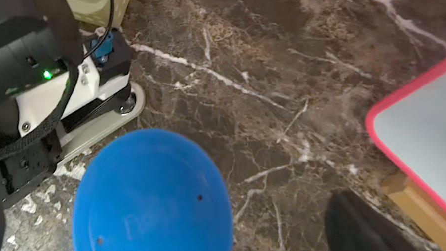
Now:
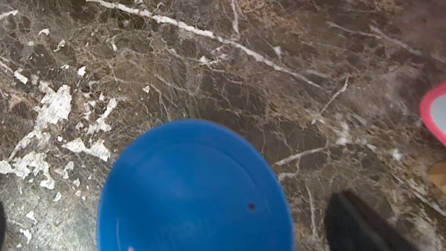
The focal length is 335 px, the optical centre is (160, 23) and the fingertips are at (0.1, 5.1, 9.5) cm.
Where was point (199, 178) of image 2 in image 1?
[160, 176]
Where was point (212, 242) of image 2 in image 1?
[168, 229]
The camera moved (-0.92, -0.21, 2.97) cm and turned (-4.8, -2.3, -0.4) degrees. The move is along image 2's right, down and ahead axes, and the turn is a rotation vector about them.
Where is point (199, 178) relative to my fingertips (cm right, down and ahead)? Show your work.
Match in image 1: (160, 176)
Lens distortion: small
With the camera's turn undone = (160, 176) rotated by (4.8, 2.3, 0.4) degrees = (172, 143)
Shift in y = 143 - 178 = -35 px
Pixels from centre = 143 - 23 = 120 px
Depth = (focal length × move down - pixels from centre × move ahead) / shift = (335 × (-0.21) - 120 × 2.97) / (-35) = (-70.35 - 356.4) / (-35) = -426.75 / (-35) = 12.2 cm
Right of the camera ≈ 1.4 cm
Down from the camera ≈ 5.3 cm
Offset = (right, down, depth) - fingertips = (1.4, 5.3, 12.2) - (0.1, 5.1, 9.5) = (1.3, 0.2, 2.7) cm
Would the fingertips close on that exact spot? no
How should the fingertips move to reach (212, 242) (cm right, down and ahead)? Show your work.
Match in image 1: (168, 229)
Lens distortion: small
With the camera's turn undone = (168, 229) rotated by (4.8, 2.3, 0.4) degrees = (180, 193)
Shift in y = 193 - 242 = -49 px
Pixels from centre = 193 - 23 = 170 px
Depth = (focal length × move down - pixels from centre × move ahead) / shift = (335 × (-0.21) - 170 × 2.97) / (-49) = (-70.35 - 504.9) / (-49) = -575.25 / (-49) = 11.7 cm
Right of the camera ≈ 1.8 cm
Down from the camera ≈ 7.2 cm
Offset = (right, down, depth) - fingertips = (1.8, 7.2, 11.7) - (0.1, 5.1, 9.5) = (1.7, 2.1, 2.2) cm
Would the fingertips close on that exact spot? no
